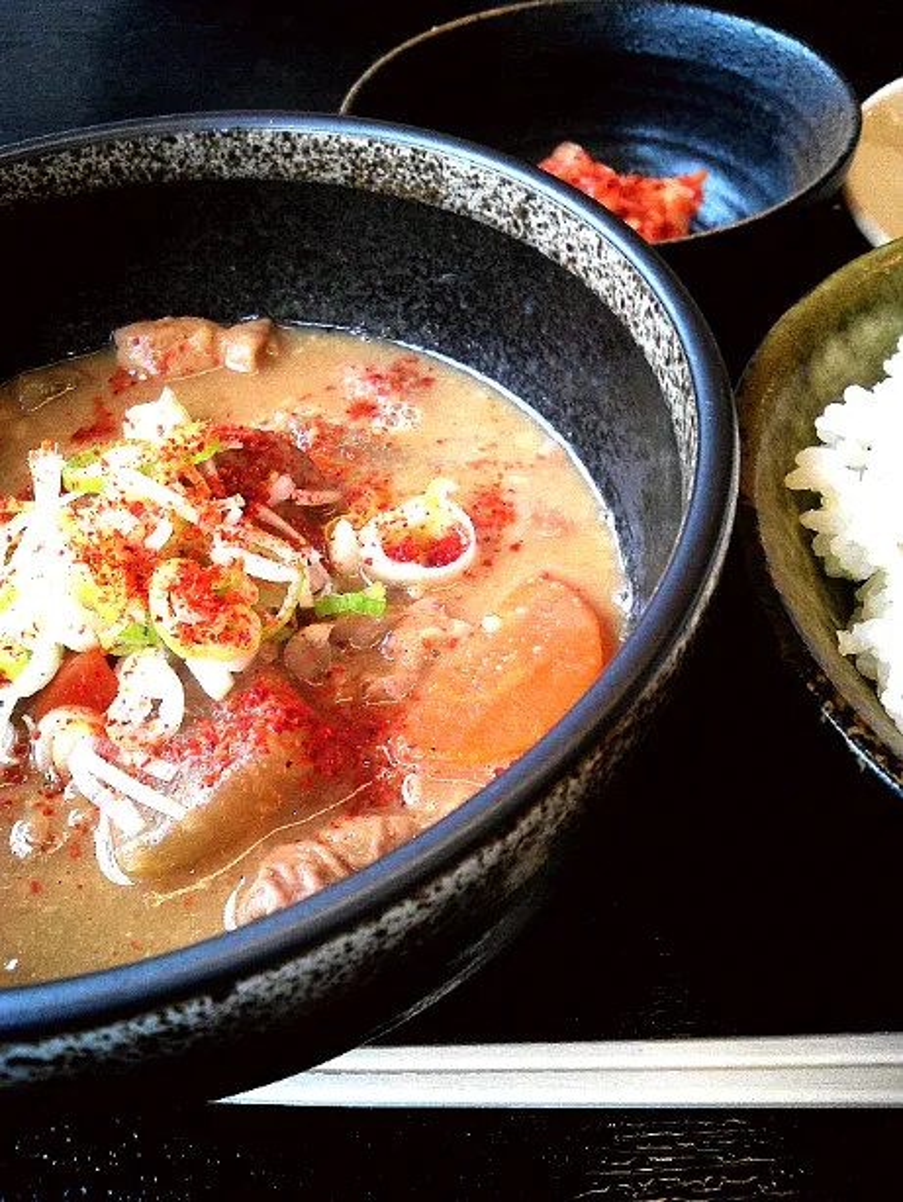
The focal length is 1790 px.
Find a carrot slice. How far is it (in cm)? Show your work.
Pixel: (508, 678)
Edge pixels: (416, 758), (588, 605)
Size in pixels = √((588 - 416)² + (758 - 605)²) = 230 px
Real size ≈ 3.9 cm
Distance from the camera = focal length · real size / size in pixels = 1790 · 3.9 / 230 = 30.4 cm
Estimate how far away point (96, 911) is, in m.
0.280
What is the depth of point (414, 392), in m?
0.365
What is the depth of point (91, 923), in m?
0.278
